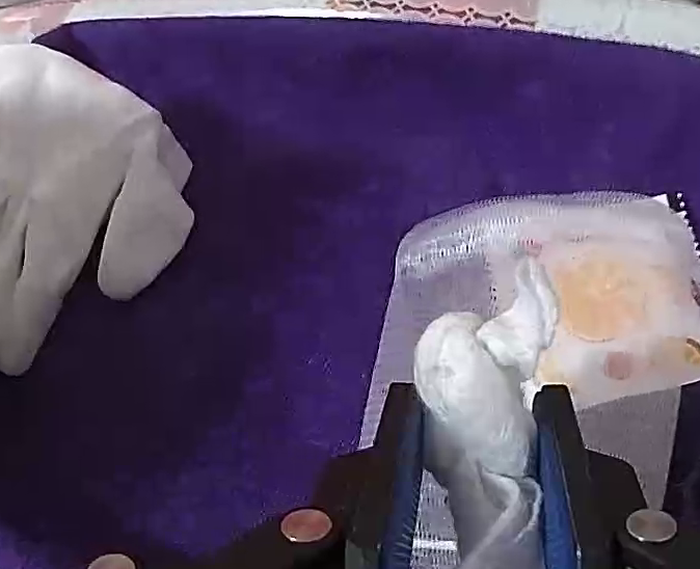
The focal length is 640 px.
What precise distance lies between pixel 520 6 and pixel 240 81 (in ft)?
0.378

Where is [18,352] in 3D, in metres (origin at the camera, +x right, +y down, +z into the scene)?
(-0.123, 0.026, 0.212)

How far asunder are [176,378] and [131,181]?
69mm

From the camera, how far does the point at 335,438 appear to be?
0.576 ft

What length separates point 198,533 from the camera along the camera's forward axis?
17.1cm

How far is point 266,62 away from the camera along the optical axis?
0.796ft

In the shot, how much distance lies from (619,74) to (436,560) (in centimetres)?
15.3

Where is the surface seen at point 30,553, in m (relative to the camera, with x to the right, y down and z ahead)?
(-0.095, 0.076, 0.156)

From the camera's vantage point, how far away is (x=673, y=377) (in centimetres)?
14.0

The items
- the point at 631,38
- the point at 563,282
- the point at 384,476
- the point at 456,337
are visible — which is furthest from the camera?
the point at 631,38

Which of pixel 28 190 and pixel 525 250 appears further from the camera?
pixel 28 190

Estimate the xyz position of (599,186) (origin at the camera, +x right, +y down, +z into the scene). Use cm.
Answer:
(7.6, -3.0, 18.3)

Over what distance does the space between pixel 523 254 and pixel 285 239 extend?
0.085 m

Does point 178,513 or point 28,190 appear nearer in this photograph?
point 178,513

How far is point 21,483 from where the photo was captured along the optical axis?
18.5 centimetres

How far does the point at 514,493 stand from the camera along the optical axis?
10.7 centimetres

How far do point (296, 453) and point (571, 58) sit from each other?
0.488 feet

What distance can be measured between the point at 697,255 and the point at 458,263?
0.223 ft

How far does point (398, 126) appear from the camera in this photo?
8.76 inches

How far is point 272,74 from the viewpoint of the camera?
0.243 m

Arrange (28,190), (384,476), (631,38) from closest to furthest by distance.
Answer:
(384,476) < (631,38) < (28,190)

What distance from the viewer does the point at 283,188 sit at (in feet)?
0.760

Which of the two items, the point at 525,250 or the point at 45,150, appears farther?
the point at 45,150
